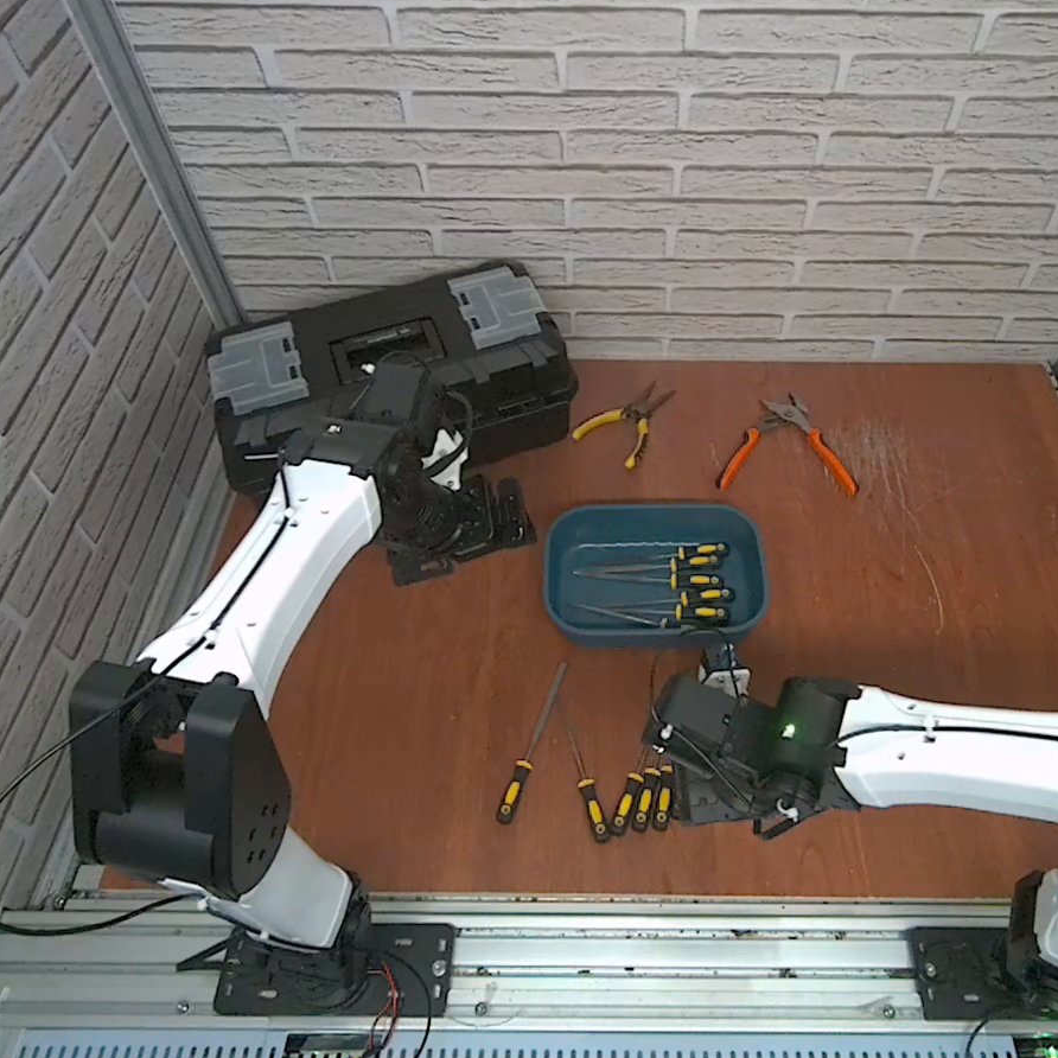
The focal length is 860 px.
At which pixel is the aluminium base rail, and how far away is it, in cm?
(592, 1001), 74.6 cm
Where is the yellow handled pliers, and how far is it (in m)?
(642, 407), 1.173 m
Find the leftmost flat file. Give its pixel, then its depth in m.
(510, 801), 0.840 m
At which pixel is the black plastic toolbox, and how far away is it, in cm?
(278, 381), 96.1 cm
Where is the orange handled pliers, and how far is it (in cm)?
(776, 416), 116.3 cm
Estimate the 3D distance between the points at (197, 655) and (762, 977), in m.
0.594
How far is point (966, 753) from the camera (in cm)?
52.9
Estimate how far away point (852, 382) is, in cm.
122.2
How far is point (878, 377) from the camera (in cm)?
122.8
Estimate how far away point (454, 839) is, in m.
0.831
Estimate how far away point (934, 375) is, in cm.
123.2
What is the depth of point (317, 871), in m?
0.618
